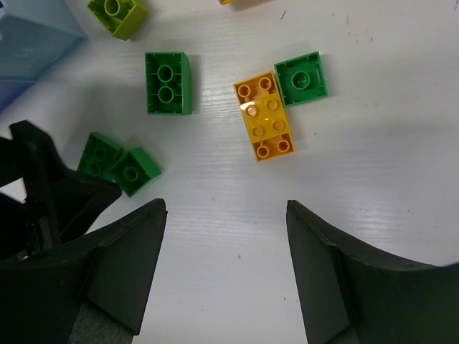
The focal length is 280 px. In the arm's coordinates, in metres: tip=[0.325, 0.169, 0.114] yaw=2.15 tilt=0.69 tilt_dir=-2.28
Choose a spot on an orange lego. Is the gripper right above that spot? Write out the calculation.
Orange lego: at (257, 93)
Where the gripper would land: (256, 168)
Gap right in the image ≈ 0.003 m
Gap up in the image ≈ 0.061 m
Image right, in the arm's axes = (cos(yaw), sin(yaw)) = (cos(2.15), sin(2.15)) = (-0.547, 0.837)
Image up, in the arm's axes = (-sin(yaw), cos(yaw)) = (-0.837, -0.547)
Move = gap right · image right + gap up · image up = 0.003 · (-0.547, 0.837) + 0.061 · (-0.837, -0.547) = (-0.053, -0.031) m
Target = tip + move = (0.325, 0.169) + (-0.053, -0.031) = (0.272, 0.138) m
Distance to move = √((-0.053)² + (-0.031)²) = 0.061 m
Lined up (within 0.02 m)? 0.061 ≥ 0.02, so no
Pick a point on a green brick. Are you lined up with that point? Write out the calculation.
Green brick: at (300, 74)
Where the gripper would land: (256, 168)
Gap right in the image ≈ 0.034 m
Gap up in the image ≈ 0.074 m
Image right, in the arm's axes = (cos(yaw), sin(yaw)) = (cos(2.15), sin(2.15)) = (-0.547, 0.837)
Image up, in the arm's axes = (-sin(yaw), cos(yaw)) = (-0.837, -0.547)
Move = gap right · image right + gap up · image up = 0.034 · (-0.547, 0.837) + 0.074 · (-0.837, -0.547) = (-0.081, -0.012) m
Target = tip + move = (0.325, 0.169) + (-0.081, -0.012) = (0.244, 0.157) m
Distance to move = √((-0.081)² + (-0.012)²) = 0.082 m
Lined up (within 0.02 m)? 0.082 ≥ 0.02, so no
